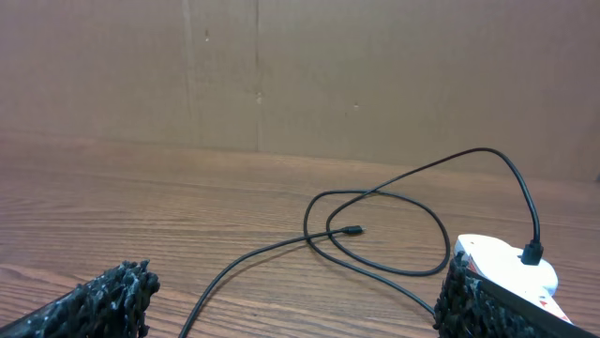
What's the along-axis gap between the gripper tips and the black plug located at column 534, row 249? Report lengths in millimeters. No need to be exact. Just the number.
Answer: 148
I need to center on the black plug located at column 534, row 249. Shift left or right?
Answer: right
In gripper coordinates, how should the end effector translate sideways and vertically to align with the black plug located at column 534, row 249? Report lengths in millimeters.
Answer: right by 215, down by 110
